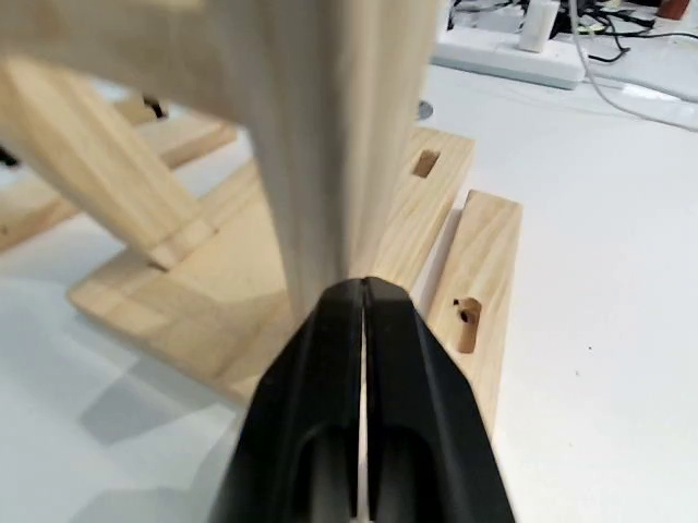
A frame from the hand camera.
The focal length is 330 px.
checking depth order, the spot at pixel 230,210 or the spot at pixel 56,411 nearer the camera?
The spot at pixel 56,411

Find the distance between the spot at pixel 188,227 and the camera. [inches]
Approx. 6.8 inches

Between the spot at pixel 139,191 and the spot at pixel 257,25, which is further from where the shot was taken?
The spot at pixel 139,191

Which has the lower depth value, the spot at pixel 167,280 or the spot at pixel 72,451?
The spot at pixel 72,451

